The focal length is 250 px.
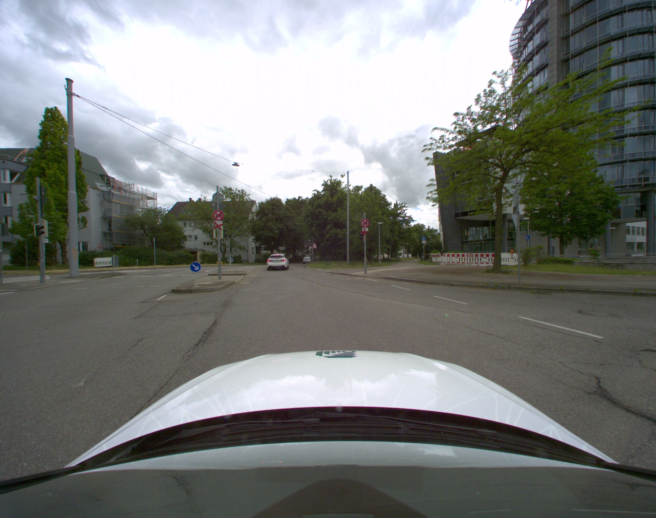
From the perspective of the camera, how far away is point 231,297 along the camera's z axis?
8.61 m

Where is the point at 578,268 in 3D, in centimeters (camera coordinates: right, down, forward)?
(1467, 63, 1466)

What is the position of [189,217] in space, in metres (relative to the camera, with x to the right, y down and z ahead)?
(-26.05, -7.18, 44.66)

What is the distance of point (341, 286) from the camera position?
10872 mm

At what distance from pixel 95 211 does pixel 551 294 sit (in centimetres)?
4521

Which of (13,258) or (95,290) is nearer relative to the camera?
(95,290)

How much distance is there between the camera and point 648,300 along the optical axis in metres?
7.38

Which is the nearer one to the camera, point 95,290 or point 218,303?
point 218,303

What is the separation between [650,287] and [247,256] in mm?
53153

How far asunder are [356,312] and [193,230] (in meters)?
55.7

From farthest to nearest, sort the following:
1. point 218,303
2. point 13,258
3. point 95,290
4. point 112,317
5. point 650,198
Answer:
point 650,198, point 13,258, point 95,290, point 218,303, point 112,317

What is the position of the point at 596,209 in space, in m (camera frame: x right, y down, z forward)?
(22.22, -4.01, 20.69)

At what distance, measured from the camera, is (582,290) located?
9051mm

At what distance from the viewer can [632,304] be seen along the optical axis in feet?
22.1

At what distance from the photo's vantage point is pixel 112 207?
34.4 metres

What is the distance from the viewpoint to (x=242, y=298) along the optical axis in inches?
334

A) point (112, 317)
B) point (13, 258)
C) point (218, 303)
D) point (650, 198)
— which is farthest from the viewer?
point (650, 198)

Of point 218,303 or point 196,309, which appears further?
point 218,303

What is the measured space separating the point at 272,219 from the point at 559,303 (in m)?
39.8

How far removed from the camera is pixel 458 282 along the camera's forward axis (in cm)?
1108

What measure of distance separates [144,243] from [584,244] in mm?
71099

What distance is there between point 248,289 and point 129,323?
4.97 meters

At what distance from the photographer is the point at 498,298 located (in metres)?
7.91
